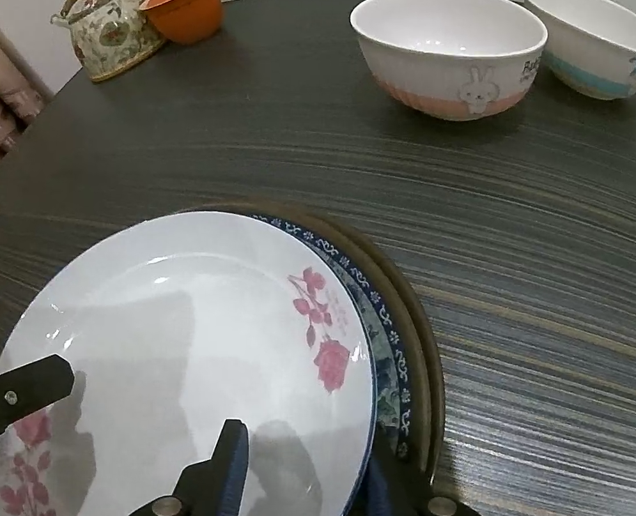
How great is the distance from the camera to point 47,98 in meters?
0.743

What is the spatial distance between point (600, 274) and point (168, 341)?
20.4 centimetres

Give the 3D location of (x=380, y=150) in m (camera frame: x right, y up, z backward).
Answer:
(0.036, 0.062, -0.219)

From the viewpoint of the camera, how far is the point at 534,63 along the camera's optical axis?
0.171 metres

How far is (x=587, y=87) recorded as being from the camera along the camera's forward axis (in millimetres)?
207

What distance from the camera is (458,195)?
0.192 meters

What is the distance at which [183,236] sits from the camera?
16.4 centimetres

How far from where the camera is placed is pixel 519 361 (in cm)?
14.2

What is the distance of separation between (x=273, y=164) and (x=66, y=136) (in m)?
0.274

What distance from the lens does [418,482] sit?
8.1cm

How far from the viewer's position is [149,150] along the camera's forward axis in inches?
10.89

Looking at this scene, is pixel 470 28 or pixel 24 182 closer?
pixel 470 28

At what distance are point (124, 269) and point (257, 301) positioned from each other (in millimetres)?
67

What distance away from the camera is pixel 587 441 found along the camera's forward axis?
0.117 meters

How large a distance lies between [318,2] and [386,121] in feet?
0.817

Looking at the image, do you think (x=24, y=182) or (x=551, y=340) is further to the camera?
(x=24, y=182)

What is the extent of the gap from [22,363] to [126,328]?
5.6 centimetres

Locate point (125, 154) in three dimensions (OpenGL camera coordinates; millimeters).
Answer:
(-151, 89, -284)

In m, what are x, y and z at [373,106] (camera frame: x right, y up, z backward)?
(0.036, 0.100, -0.243)

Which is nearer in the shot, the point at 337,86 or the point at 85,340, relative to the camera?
the point at 85,340

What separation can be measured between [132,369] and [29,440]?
65mm

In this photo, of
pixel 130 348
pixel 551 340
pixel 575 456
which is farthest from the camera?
pixel 130 348

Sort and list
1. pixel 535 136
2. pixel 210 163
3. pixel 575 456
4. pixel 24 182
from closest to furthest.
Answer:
pixel 575 456 → pixel 535 136 → pixel 210 163 → pixel 24 182
